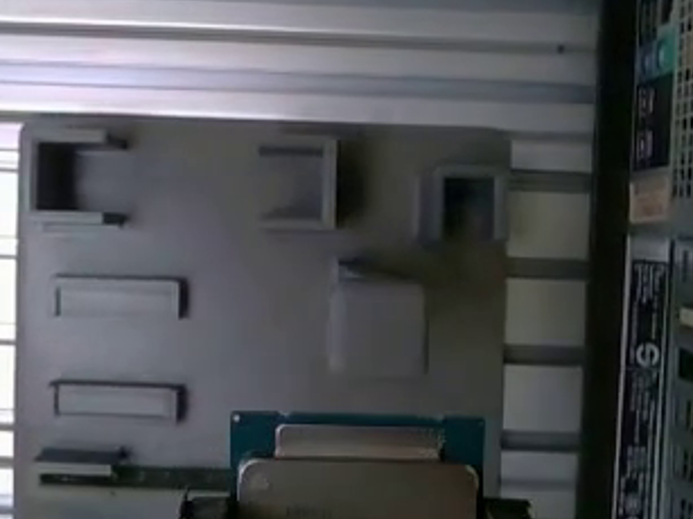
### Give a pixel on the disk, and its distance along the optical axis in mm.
no disk in this image

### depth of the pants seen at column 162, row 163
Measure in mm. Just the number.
pants not found

